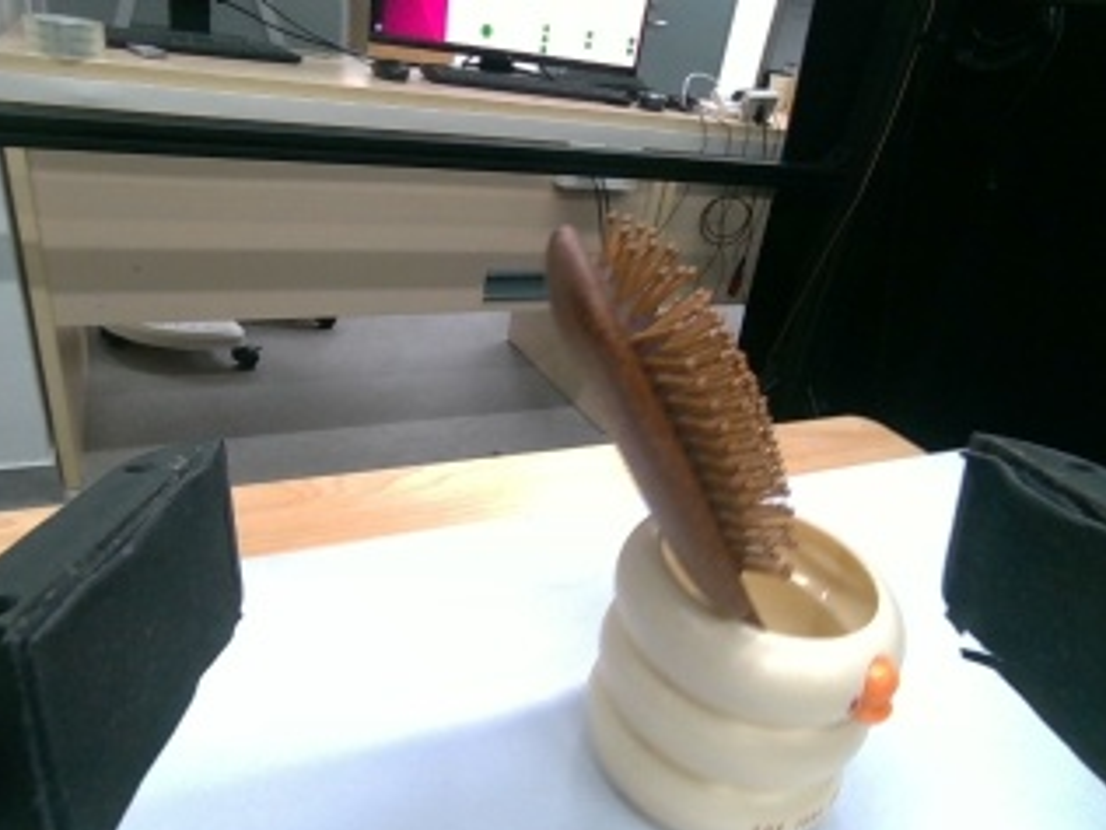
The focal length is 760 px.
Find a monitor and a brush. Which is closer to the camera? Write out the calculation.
Monitor: at (551, 43), depth ≈ 168.3 cm
Brush: at (649, 341), depth ≈ 19.0 cm
Depths: 19.0 < 168.3
Answer: brush
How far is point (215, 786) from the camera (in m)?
0.276
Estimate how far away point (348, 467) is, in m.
1.577
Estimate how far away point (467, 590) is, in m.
0.389
